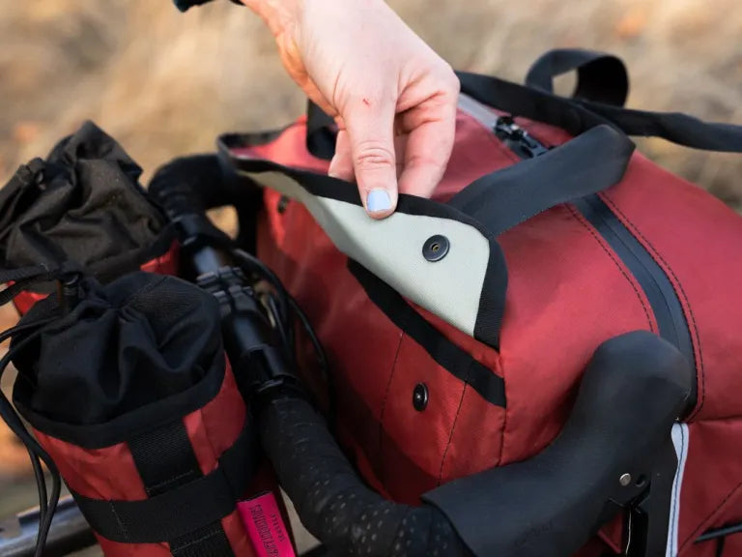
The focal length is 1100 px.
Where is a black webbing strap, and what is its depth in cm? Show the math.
Pixel: (177, 496)
Edges: (94, 529), (256, 461)
Size in pixels = √((256 − 94)² + (529 − 461)²) = 176 px
Actual size ≈ 8.7 cm
Distance from the camera = focal length × actual size ÷ size in pixels = 1100 × 8.7 ÷ 176 = 54.4 cm
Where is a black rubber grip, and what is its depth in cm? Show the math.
Pixel: (584, 459)
Edges: (473, 552), (690, 366)
Size in pixels = √((690 − 473)² + (552 − 366)²) = 286 px
Actual size ≈ 13.3 cm
Distance from the camera = focal length × actual size ÷ size in pixels = 1100 × 13.3 ÷ 286 = 51.2 cm
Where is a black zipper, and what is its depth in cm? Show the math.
Pixel: (611, 235)
Edges: (463, 96), (695, 403)
Size in pixels = √((695 − 463)² + (403 − 96)²) = 385 px
Actual size ≈ 19.7 cm
Distance from the camera = focal length × actual size ÷ size in pixels = 1100 × 19.7 ÷ 385 = 56.3 cm
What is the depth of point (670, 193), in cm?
60.5
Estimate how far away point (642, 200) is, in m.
0.60
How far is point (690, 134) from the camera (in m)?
0.64
